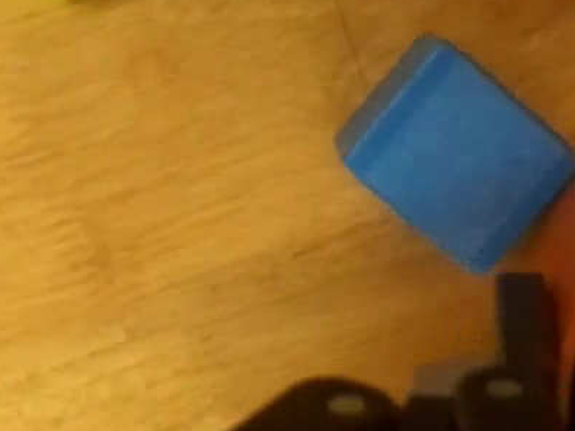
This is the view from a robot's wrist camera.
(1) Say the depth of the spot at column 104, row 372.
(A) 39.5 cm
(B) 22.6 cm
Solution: (B)
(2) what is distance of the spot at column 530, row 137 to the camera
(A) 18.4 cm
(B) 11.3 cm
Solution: (A)
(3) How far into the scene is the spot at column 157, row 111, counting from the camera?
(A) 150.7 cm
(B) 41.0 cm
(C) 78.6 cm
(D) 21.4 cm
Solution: (D)
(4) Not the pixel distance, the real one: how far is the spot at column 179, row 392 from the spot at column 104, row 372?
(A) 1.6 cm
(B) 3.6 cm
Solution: (A)
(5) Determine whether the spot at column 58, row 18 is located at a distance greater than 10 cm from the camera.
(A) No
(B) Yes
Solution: (B)
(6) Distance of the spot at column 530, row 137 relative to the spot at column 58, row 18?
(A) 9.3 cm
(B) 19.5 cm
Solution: (A)
